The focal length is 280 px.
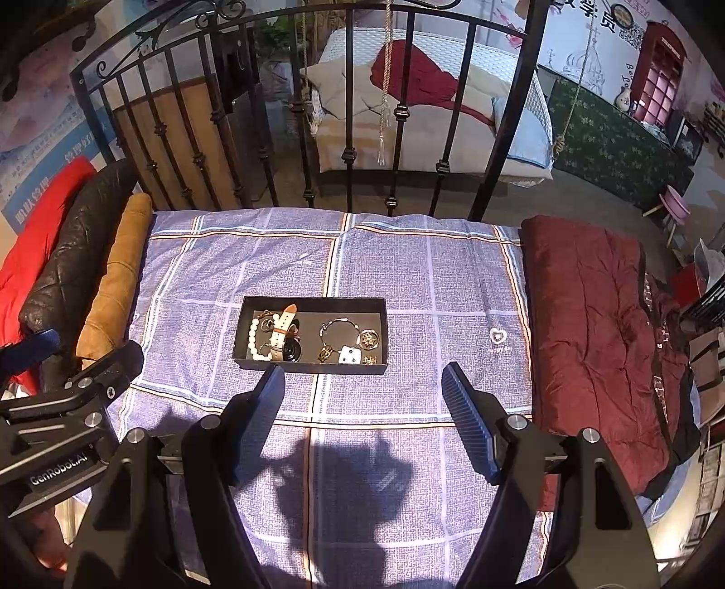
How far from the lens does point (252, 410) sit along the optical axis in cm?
8.2

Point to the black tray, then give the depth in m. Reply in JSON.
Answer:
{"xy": [313, 365], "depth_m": 0.330}

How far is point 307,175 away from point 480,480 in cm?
74.3

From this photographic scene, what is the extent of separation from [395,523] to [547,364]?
0.939 feet

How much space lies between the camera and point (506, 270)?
44.3 centimetres

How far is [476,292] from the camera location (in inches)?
16.74

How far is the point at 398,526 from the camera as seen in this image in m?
0.238

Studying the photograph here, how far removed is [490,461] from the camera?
2.52 inches

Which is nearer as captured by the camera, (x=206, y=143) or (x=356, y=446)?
(x=356, y=446)

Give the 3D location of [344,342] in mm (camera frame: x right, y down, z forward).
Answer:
(-24, 70, 384)

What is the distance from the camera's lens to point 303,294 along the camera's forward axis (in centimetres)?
42.5

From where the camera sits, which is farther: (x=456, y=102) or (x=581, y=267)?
(x=456, y=102)

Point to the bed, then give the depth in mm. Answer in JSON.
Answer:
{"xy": [453, 281], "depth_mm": 438}

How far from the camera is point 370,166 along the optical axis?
1.076 m

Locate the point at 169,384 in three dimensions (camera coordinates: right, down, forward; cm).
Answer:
(-28.2, 13.5, 32.2)

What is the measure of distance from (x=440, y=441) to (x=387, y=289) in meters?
0.237

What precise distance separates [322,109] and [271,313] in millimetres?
1100

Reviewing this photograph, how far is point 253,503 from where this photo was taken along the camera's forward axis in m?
0.245

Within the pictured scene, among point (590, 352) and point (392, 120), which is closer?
point (590, 352)
